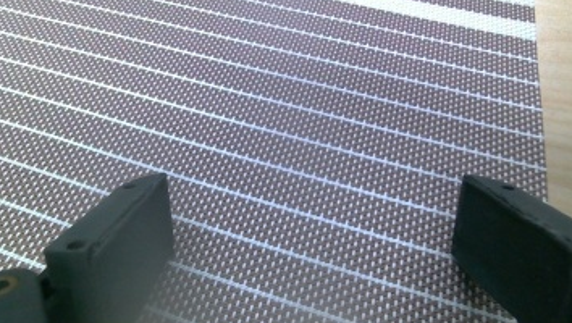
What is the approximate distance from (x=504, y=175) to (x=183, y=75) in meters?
0.118

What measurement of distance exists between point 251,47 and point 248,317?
0.100 metres

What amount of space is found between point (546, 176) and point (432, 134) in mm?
38

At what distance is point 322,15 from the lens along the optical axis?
152mm

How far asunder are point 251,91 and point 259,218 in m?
0.050

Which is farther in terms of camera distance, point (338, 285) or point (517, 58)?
point (517, 58)

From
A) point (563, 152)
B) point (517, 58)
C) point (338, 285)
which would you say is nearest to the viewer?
point (338, 285)

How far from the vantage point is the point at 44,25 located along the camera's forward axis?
0.482 feet

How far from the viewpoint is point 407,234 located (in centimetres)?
10.3

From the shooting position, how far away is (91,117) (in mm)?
123

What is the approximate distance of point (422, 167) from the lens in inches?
4.51

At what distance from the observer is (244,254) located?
9.9cm

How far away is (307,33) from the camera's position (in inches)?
5.76

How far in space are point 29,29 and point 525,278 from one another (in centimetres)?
18.8

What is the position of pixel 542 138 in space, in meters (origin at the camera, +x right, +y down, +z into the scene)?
(0.088, -0.008, 0.121)

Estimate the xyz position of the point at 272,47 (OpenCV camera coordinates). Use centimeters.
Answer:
(-0.6, -4.6, 14.2)

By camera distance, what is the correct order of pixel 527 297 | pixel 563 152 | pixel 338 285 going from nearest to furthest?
pixel 527 297
pixel 338 285
pixel 563 152

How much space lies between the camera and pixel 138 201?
73 millimetres

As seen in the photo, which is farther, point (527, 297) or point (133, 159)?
point (133, 159)

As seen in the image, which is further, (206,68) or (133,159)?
(206,68)

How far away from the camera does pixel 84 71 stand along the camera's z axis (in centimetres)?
13.4

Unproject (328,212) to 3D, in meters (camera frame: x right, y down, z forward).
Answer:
(0.013, 0.015, 0.106)
